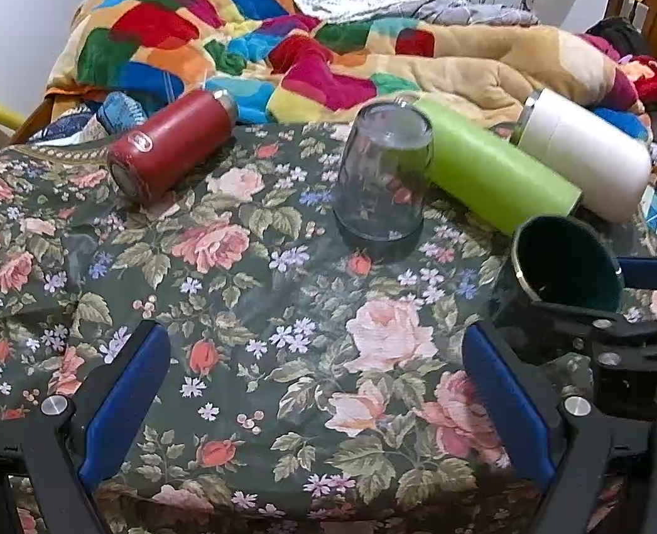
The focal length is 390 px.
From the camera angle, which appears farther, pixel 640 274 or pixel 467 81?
pixel 467 81

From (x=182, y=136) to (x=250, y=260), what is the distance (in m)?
0.118

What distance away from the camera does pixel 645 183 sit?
0.249m

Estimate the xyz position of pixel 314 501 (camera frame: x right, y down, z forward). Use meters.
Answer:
(-0.006, 0.128, 0.181)

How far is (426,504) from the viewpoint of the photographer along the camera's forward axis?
0.618ft

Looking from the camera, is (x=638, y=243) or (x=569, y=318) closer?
(x=569, y=318)

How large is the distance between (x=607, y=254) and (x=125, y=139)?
33.4 centimetres

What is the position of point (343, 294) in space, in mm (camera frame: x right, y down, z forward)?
(10, 18, 254)

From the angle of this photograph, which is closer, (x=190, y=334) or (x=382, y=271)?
(x=190, y=334)

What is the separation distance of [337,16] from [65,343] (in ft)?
2.838

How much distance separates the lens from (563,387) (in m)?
0.216

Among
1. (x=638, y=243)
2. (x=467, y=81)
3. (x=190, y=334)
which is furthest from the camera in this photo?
(x=467, y=81)

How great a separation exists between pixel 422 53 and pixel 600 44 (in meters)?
0.919

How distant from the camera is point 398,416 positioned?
0.684ft

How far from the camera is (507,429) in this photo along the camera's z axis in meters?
0.083

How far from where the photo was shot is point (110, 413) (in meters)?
0.074

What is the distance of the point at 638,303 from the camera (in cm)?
25.4

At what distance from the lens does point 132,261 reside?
262 millimetres

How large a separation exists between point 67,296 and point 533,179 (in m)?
0.386

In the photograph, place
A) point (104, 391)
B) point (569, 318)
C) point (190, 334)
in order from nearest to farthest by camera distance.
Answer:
1. point (104, 391)
2. point (569, 318)
3. point (190, 334)

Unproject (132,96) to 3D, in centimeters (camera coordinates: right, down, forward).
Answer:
(-31.6, -26.7, 52.0)

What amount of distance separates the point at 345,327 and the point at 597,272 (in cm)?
15.6

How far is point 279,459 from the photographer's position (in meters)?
0.192
